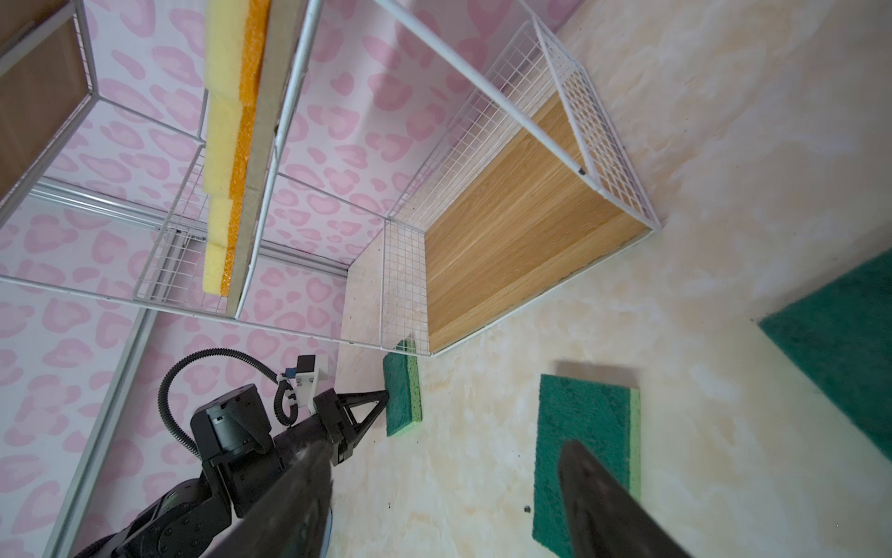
**Does aligning the hand with the pale yellow sponge near <224, 72> involve moving right? Answer yes or no.**
No.

**What is the forward (approach-axis) distance from the jaw tips to the pale yellow sponge near <224, 72>? Write numbers in words.**
Ten centimetres.

**Should the jaws be shifted right to match up with the green sponge near <401, 365>? Answer yes or no.**
No.

**how far in front of the tool tip is the green sponge near <401, 365>, along the approach
Write numbers in words.**
Thirty centimetres.

